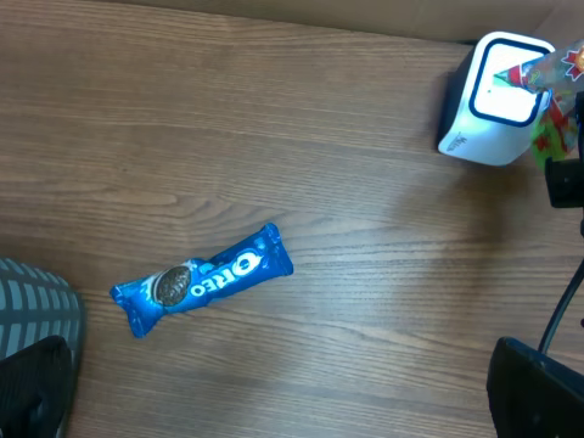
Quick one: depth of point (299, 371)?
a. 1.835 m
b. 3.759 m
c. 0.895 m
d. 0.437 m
d
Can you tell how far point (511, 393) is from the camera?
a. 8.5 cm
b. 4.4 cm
a
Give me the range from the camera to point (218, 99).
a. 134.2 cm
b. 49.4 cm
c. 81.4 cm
b
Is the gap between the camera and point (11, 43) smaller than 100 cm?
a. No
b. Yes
b
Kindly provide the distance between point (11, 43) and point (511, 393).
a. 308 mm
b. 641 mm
b
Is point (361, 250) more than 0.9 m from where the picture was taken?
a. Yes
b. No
b
